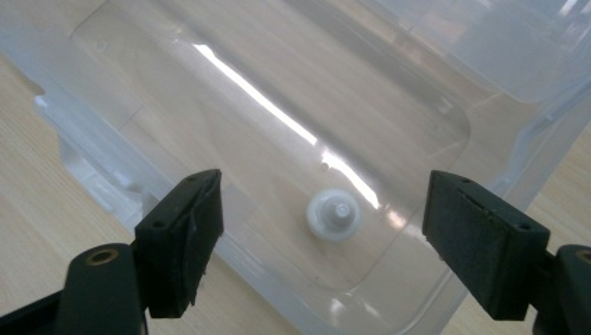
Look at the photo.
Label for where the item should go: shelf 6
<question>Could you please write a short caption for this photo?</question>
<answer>A gripper reaches over a clear plastic container with a small whitish item inside.</answer>
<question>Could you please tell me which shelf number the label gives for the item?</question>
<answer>Shelf 6</answer>
<question>The box located at (x=126, y=147) — depth?</question>
<answer>13.4 cm</answer>
<question>What's the camera depth reading for the surface at (x=460, y=201)?</question>
<answer>8.3 cm</answer>
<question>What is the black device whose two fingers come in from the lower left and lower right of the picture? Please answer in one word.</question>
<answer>Gripper</answer>
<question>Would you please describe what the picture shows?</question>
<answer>Two black gripper fingers are positioned above a transparent plastic container on a light wood-grain surface, with a small round, translucent whitish object inside the container.</answer>
